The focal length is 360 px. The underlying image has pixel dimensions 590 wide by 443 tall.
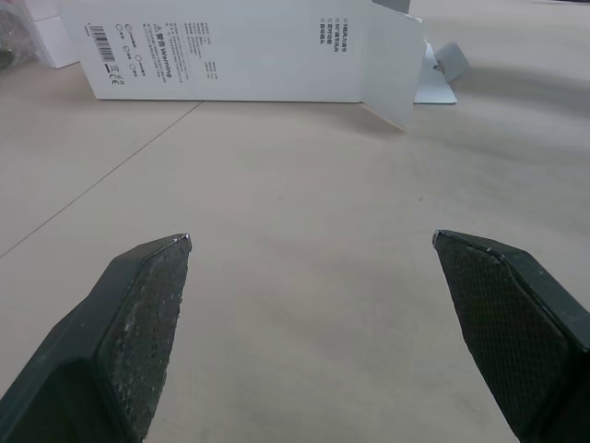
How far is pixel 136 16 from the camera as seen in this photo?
0.951 ft

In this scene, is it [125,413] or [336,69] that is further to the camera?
[336,69]

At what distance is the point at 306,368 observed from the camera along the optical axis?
0.495ft

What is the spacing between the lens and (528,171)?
0.255m

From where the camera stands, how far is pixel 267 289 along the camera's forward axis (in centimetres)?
18.2

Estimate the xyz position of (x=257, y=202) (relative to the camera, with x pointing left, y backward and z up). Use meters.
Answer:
(0.025, -0.235, 0.013)

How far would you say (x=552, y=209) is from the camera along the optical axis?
8.91 inches

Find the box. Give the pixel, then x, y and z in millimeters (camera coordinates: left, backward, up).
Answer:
(230, 47), at (56, -309, 150)

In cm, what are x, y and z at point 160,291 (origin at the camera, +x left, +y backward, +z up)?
(2.9, -7.8, -1.5)

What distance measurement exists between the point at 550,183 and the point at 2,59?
0.542 metres

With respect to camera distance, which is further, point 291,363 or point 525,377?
point 291,363

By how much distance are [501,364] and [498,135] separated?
0.886ft

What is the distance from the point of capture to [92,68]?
327 millimetres

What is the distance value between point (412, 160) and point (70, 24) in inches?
11.86

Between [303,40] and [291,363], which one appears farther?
[303,40]

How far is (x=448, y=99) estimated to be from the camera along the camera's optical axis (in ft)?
1.084

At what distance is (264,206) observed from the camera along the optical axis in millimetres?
232

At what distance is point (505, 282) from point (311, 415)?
0.315 ft
